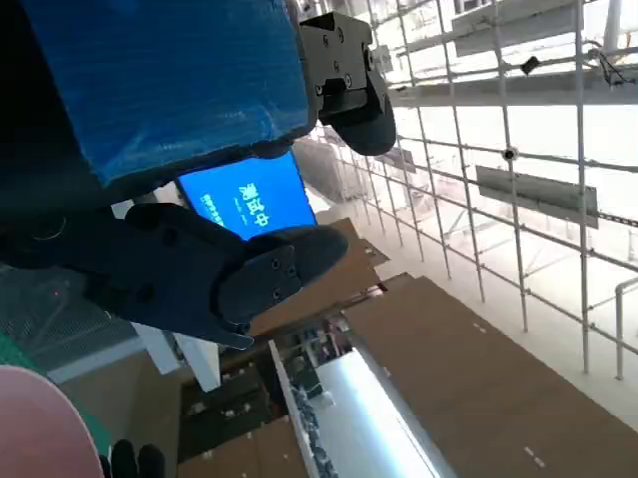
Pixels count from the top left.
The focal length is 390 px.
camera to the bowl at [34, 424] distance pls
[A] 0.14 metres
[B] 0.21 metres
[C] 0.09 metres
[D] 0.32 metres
[D]

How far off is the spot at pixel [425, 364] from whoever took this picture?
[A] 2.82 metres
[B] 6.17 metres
[A]

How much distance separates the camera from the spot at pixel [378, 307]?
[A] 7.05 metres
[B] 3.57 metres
[B]

